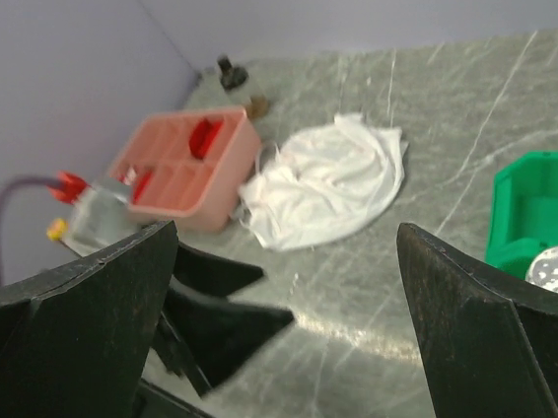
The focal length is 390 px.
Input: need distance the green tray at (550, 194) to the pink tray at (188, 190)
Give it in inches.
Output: It comes to 21.5in.
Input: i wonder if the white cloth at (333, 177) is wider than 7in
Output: yes
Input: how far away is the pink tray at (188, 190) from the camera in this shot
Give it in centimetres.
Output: About 68.6cm.
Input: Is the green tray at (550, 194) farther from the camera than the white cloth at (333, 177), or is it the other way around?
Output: That would be the white cloth.
